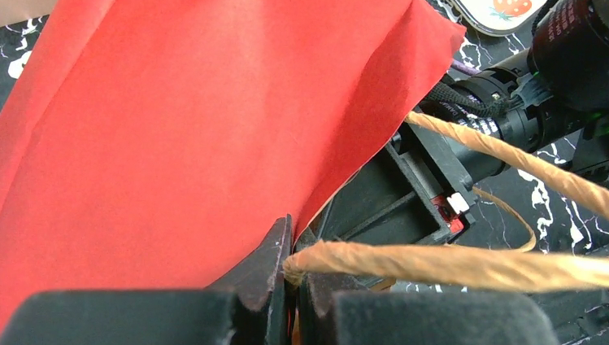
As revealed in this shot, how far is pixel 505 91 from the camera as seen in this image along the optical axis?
18.8cm

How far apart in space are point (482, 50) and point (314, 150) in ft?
1.12

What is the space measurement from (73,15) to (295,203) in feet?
0.48

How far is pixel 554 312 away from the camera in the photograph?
1.240 ft

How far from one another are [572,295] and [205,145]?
0.43 meters

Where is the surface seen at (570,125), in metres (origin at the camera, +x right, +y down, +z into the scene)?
(0.144, -0.025, 0.192)

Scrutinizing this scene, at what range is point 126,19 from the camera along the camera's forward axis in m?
0.18

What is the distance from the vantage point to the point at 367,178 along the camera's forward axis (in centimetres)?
17.0

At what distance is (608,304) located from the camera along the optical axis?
390 mm

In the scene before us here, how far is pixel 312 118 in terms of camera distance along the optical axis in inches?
6.56

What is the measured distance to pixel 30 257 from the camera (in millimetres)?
163

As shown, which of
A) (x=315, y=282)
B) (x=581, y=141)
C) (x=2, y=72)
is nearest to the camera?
(x=315, y=282)

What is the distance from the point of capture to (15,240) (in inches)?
6.47

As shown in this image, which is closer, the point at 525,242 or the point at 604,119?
the point at 604,119

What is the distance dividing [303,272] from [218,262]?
7.4 centimetres

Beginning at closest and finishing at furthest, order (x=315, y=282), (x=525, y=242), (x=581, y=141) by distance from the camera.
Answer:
(x=315, y=282), (x=581, y=141), (x=525, y=242)

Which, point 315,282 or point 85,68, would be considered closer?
point 315,282

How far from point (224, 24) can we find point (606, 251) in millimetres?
472

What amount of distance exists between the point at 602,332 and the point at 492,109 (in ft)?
1.21

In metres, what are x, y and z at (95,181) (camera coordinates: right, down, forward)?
(-0.102, 0.005, 0.168)

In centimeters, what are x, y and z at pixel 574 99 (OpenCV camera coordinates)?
(12.6, -3.4, 16.6)

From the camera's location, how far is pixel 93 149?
0.17m
